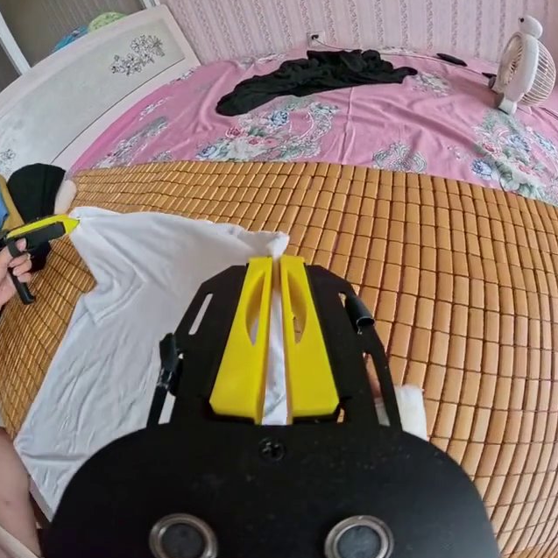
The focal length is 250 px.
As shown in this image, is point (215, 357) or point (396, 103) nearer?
point (215, 357)

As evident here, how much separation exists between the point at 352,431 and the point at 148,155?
917mm

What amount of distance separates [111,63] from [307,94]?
1.138 m

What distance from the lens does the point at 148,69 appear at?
995 mm

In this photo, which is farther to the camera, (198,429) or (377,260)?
(377,260)

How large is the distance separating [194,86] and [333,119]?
944 mm

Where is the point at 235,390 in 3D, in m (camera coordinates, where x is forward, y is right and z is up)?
(0.064, -0.012, -0.031)

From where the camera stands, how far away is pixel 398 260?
0.338m

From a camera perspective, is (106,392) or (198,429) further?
(106,392)

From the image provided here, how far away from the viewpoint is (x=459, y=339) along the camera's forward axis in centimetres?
26.6

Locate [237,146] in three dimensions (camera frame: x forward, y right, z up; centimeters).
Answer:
(58.7, -10.9, 34.8)

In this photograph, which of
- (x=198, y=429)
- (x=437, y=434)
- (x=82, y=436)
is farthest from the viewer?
(x=82, y=436)

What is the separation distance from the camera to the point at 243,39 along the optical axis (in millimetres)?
1070

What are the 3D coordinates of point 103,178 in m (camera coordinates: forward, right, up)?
(0.716, -0.645, 0.356)

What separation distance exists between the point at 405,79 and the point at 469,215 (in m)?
0.661

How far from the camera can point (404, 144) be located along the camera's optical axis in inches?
17.93

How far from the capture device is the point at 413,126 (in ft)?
1.574

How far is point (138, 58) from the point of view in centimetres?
91.0

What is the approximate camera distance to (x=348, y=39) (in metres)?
0.914

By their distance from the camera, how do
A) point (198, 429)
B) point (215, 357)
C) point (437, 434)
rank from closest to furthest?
point (198, 429) < point (215, 357) < point (437, 434)

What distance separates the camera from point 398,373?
0.887ft

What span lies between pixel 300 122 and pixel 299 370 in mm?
683

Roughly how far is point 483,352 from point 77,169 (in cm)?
150.2
